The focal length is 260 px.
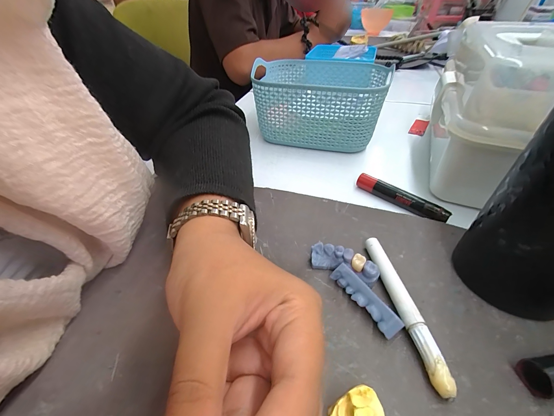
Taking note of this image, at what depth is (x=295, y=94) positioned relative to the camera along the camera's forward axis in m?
0.29

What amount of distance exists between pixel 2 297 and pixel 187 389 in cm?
11.2

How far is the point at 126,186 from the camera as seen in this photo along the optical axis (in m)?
0.17

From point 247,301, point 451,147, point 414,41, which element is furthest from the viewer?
point 414,41

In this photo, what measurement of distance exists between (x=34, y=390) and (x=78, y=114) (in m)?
0.15

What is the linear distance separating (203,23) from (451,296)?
76.7 centimetres

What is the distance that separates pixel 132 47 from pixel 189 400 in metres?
0.24

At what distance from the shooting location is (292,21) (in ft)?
3.09

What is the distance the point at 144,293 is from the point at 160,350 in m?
0.05

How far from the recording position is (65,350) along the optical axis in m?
0.16

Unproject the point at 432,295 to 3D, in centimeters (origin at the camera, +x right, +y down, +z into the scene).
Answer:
(11.0, 6.2, 18.1)

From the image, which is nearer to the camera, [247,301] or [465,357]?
[247,301]

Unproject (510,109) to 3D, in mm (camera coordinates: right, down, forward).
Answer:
(183, -77, 201)

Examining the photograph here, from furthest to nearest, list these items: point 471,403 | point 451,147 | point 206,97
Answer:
point 206,97
point 451,147
point 471,403

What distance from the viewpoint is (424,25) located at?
34.64 inches

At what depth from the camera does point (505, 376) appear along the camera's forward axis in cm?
14.4

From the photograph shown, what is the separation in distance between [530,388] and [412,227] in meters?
0.12

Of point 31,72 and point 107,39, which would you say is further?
point 107,39

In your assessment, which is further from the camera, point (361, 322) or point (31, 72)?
point (361, 322)

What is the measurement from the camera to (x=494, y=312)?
0.17 m

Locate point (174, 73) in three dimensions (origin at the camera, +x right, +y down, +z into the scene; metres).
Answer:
(-0.092, -0.121, 0.231)

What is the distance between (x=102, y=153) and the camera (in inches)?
6.13

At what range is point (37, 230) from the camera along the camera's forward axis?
13.7 centimetres
